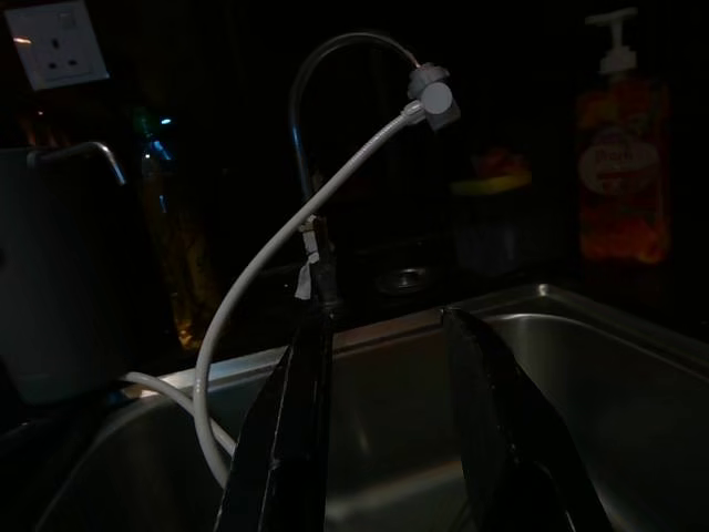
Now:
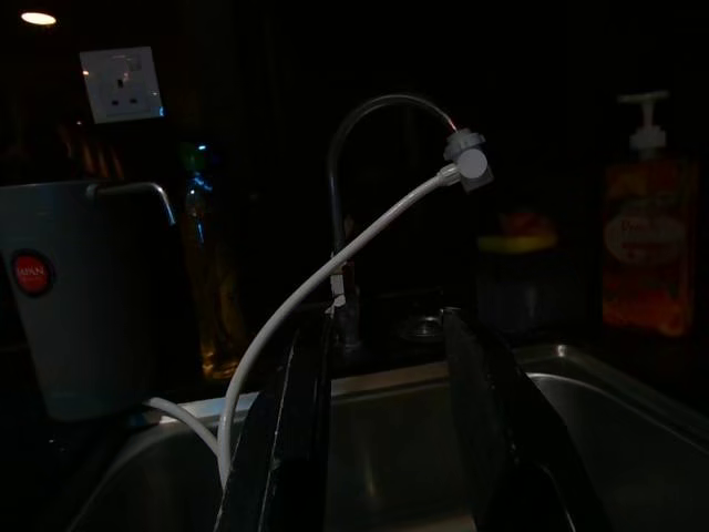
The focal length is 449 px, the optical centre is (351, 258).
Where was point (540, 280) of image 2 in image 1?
[517, 220]
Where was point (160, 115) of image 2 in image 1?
[105, 77]
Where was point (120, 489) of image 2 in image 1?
[102, 465]
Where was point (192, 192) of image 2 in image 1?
[147, 156]
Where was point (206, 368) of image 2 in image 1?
[183, 339]
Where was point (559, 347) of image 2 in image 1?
[541, 286]
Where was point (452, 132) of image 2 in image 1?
[414, 68]
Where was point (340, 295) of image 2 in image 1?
[314, 252]
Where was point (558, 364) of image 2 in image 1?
[541, 303]
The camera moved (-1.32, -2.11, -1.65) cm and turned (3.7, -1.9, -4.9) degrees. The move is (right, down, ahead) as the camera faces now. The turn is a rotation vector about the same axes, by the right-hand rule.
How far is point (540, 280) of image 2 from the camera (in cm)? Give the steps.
In image 1: (517, 220)
Lens distortion: small
Corrected for the turn = (517, 220) rotated by (-3.7, 1.9, 4.9) degrees = (535, 264)
Disparity in y = 264 - 280 = -16 px
Pixels from centre = 264 - 258 = 6 px
Depth = (focal length · move down - pixels from centre · move ahead) / disparity = (449 · (-2.11) - 6 · (-1.65)) / (-16) = (-947.39 - (-9.9)) / (-16) = -937.49 / (-16) = 58.6 cm
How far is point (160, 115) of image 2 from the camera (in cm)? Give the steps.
In image 1: (105, 77)
Lens distortion: small
Corrected for the turn = (105, 77) rotated by (-3.7, 1.9, 4.9) degrees = (144, 94)
Disparity in y = 94 - 115 = -21 px
Pixels from centre = 94 - 258 = -164 px
Depth = (focal length · move down - pixels from centre · move ahead) / disparity = (449 · (-2.11) - (-164) · (-1.65)) / (-21) = (-947.39 - 270.6) / (-21) = -1217.99 / (-21) = 58.0 cm
